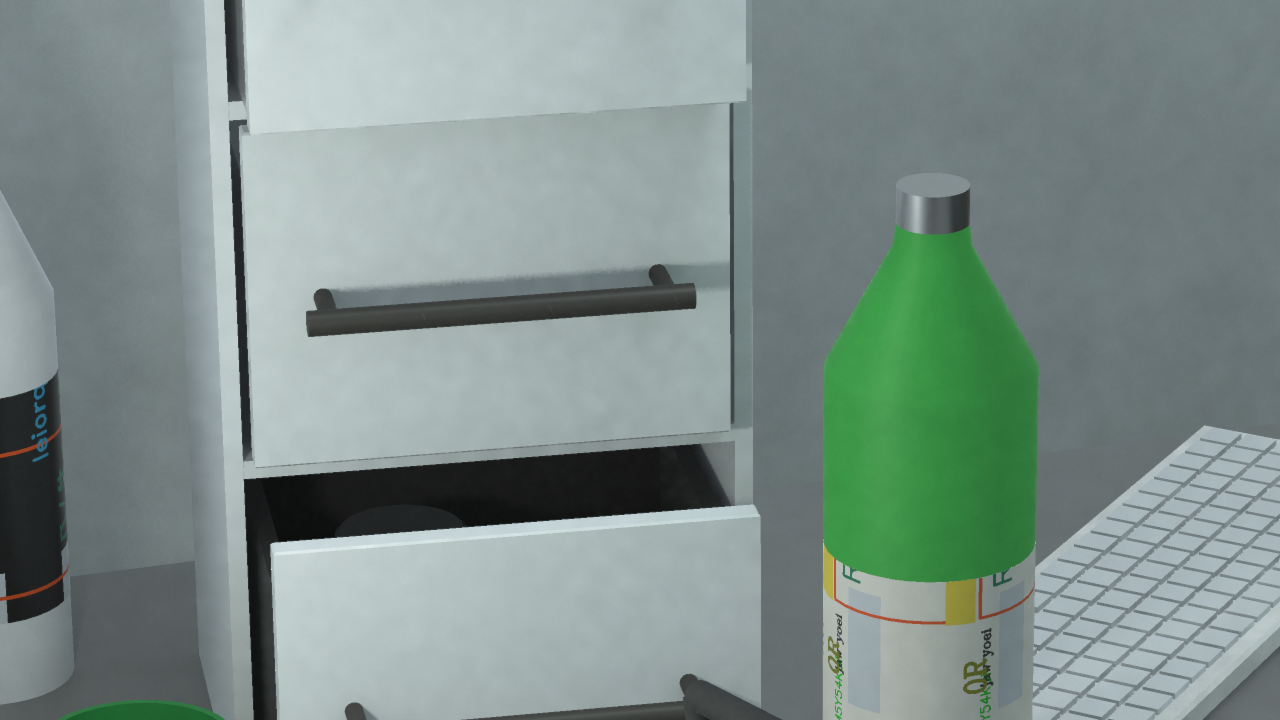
### From the camera, how far is the bottle at pixel [930, 482]? I need it in feet.
about 6.8 feet

### Camera distance of pixel [447, 632]? I need it in feet.
about 7.1 feet

### How much farther than pixel [262, 192] is pixel [1018, 203] from the camera? I need it in feet.
about 2.6 feet

### distance camera the keyboard at pixel [1165, 589]
I need it in feet.
about 8.0 feet

### Tell me how far into the scene pixel [381, 397] sits, measured from the camera. I need it in feet.
about 7.2 feet

### Taking 5 feet as the threshold, is pixel [1071, 581] beyond it from the camera? (yes/no)
yes

